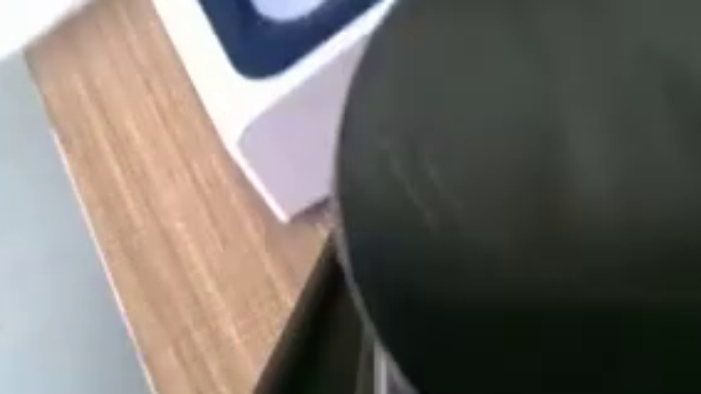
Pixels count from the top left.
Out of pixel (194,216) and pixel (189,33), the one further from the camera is pixel (194,216).
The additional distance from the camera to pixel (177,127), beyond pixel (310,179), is 5.7 cm.
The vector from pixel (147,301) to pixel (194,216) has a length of 2.9 cm.
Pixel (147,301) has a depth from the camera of 25.6 cm.
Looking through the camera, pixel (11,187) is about 129.6 cm away.
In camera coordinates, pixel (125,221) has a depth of 27.0 cm.
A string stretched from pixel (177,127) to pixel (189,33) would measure 6.9 cm.
